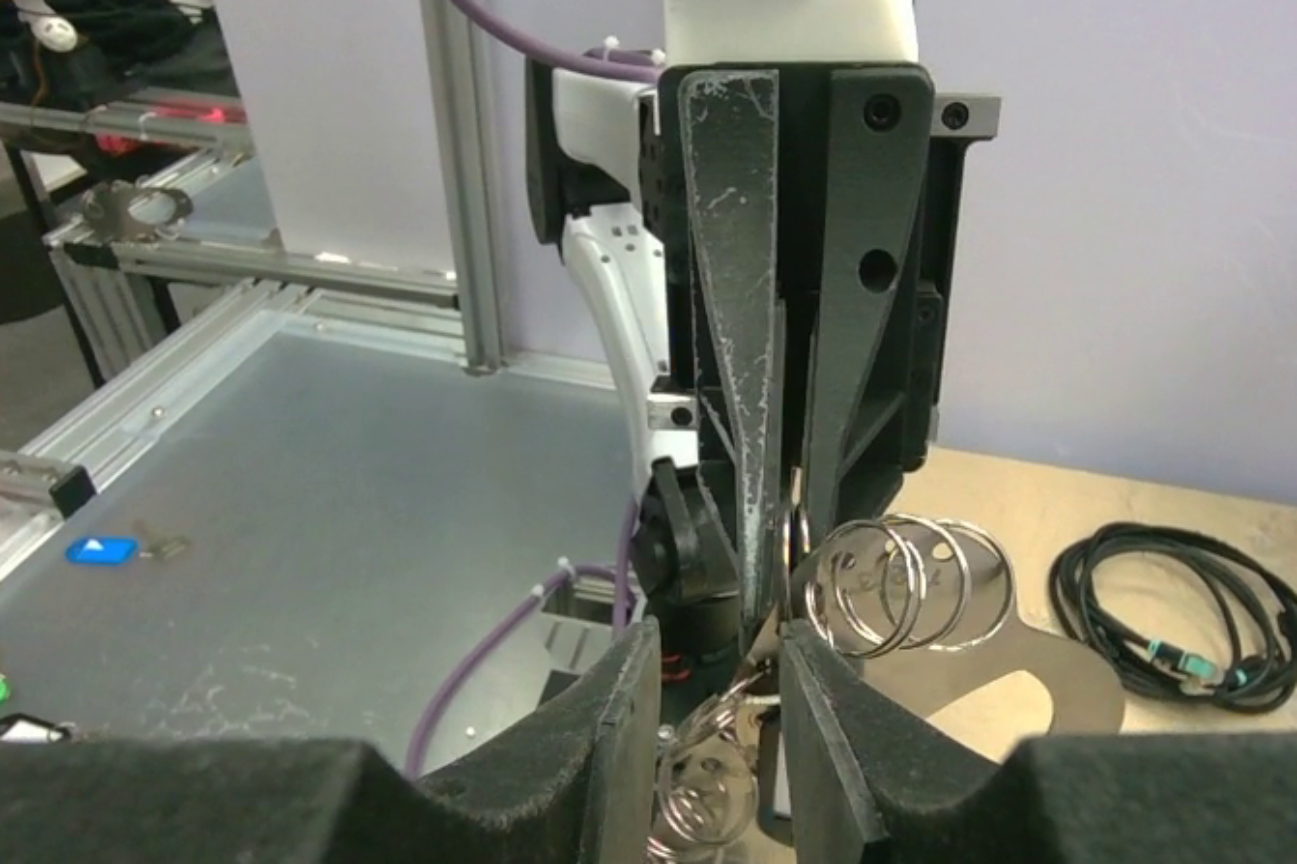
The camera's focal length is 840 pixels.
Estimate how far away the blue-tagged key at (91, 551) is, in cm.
55.2
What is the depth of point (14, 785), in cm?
3.3
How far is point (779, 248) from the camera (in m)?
0.182
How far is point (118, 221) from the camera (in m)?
1.036
